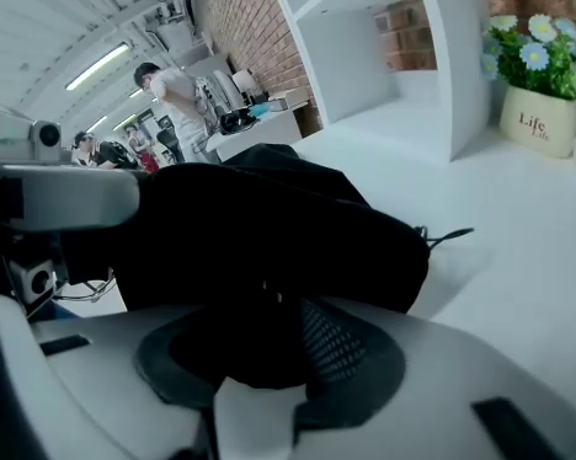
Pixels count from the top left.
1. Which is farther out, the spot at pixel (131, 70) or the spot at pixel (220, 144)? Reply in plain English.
Between the spot at pixel (220, 144) and the spot at pixel (131, 70), the one that lies farther from the camera is the spot at pixel (131, 70).
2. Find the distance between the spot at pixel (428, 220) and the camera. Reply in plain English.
The image puts the spot at pixel (428, 220) at a depth of 16.0 cm.
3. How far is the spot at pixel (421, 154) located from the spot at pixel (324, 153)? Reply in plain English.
In the real scene, the spot at pixel (421, 154) and the spot at pixel (324, 153) are separated by 16.1 cm, point to point.
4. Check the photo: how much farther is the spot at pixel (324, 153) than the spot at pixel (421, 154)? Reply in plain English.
Subtracting the depth of the spot at pixel (421, 154) from that of the spot at pixel (324, 153) gives 9.9 cm.
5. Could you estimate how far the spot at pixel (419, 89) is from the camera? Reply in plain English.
In camera coordinates, the spot at pixel (419, 89) has a depth of 30.8 cm.
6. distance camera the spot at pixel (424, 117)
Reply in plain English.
The spot at pixel (424, 117) appears at a camera distance of 26.5 cm.
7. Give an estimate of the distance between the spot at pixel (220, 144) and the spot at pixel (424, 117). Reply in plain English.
The segment joining the spot at pixel (220, 144) and the spot at pixel (424, 117) has a length of 85.4 cm.
